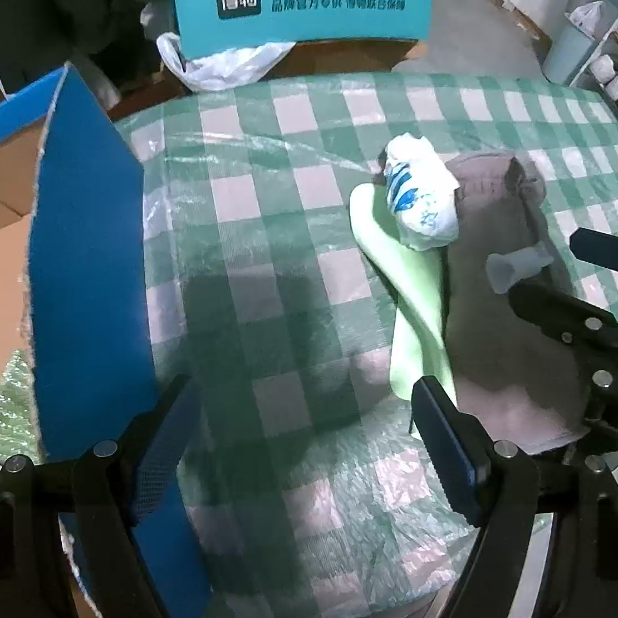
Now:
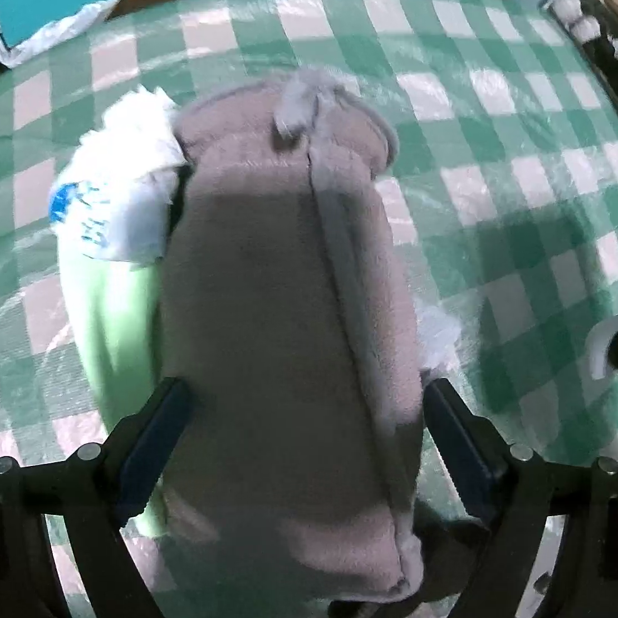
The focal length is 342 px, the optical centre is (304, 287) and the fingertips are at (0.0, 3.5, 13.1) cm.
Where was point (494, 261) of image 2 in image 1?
[584, 265]
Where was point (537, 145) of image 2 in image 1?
[599, 197]
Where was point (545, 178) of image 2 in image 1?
[605, 218]
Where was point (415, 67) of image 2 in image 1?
[534, 145]
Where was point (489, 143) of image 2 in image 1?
[575, 197]
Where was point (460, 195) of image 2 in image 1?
[564, 228]
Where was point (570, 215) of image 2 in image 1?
out of view
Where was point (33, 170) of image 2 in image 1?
[311, 169]
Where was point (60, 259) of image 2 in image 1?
[358, 237]
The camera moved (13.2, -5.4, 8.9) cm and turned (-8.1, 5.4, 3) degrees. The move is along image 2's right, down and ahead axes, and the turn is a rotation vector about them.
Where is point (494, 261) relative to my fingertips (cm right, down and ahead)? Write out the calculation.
Same point in image 1: (584, 265)
Lens distortion: too large to triangulate
Depth ≈ 17.4 cm
Right of the camera ≈ 10.9 cm
Down from the camera ≈ -1.5 cm
Offset = (right, down, depth) - fingertips = (10.9, -1.5, 17.4) - (0.0, 3.5, 13.1) = (10.9, -5.0, 4.3) cm
Between the fingers? no
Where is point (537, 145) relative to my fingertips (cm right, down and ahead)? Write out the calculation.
Same point in image 1: (599, 197)
Lens distortion: too large to triangulate
Depth ≈ 18.7 cm
Right of the camera ≈ 16.7 cm
Down from the camera ≈ -10.2 cm
Offset = (right, down, depth) - fingertips = (16.7, -10.2, 18.7) - (0.0, 3.5, 13.1) = (16.7, -13.7, 5.6) cm
Between the fingers? no
